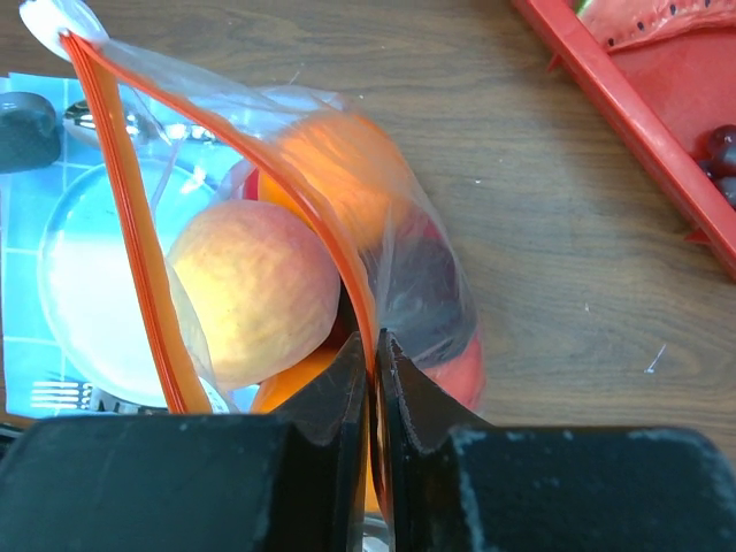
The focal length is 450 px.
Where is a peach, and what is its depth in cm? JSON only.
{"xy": [259, 276], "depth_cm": 16.9}
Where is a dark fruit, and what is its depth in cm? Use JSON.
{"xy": [717, 137], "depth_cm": 27.6}
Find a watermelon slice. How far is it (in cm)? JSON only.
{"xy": [622, 23], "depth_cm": 27.5}
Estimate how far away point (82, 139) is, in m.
0.358
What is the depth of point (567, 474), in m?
0.031
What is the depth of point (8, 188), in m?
0.397
